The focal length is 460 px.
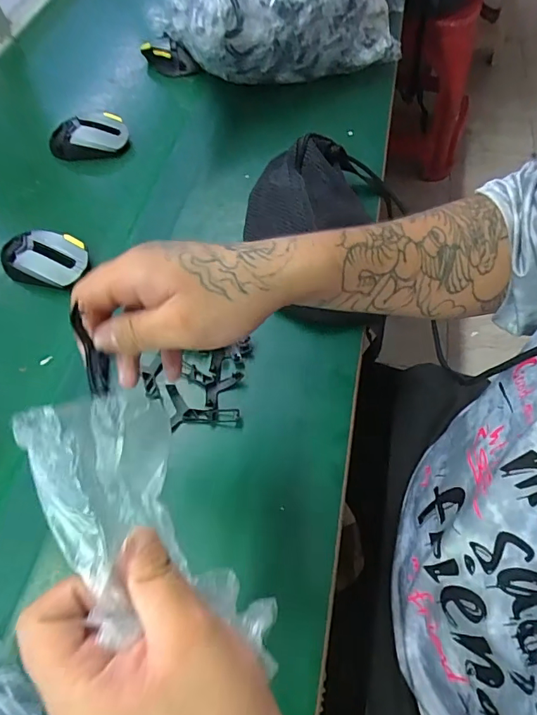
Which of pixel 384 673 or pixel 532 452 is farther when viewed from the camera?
pixel 384 673

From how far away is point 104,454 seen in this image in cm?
24.7

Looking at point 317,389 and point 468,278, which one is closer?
point 468,278

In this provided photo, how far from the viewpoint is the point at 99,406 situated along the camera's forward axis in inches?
10.11

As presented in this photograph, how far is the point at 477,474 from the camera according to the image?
333 millimetres

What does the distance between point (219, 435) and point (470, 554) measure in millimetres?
234

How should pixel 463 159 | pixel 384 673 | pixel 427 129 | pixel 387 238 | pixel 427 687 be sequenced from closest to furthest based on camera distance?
pixel 387 238 < pixel 427 687 < pixel 384 673 < pixel 427 129 < pixel 463 159

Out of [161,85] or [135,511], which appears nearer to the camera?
[135,511]

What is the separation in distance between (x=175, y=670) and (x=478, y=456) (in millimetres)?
250

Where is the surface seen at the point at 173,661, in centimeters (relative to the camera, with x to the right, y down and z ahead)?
(-4.0, 13.0, 19.6)

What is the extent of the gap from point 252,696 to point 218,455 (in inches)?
9.38

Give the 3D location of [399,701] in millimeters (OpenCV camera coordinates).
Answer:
(123, 323, 430)

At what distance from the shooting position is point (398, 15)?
77.8cm

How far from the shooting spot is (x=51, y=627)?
19.9 cm

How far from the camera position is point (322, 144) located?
21.20 inches

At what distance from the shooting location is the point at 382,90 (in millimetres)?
766

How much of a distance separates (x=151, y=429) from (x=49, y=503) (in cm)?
22.1

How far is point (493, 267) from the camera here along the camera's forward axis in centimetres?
34.7

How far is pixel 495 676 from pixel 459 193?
173.8cm

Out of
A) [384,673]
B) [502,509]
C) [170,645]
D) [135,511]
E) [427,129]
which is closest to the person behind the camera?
[170,645]

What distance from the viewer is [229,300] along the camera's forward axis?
263 mm

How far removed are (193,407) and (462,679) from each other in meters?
0.302

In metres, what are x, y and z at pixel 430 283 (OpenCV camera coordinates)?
(0.120, -0.055, 0.339)
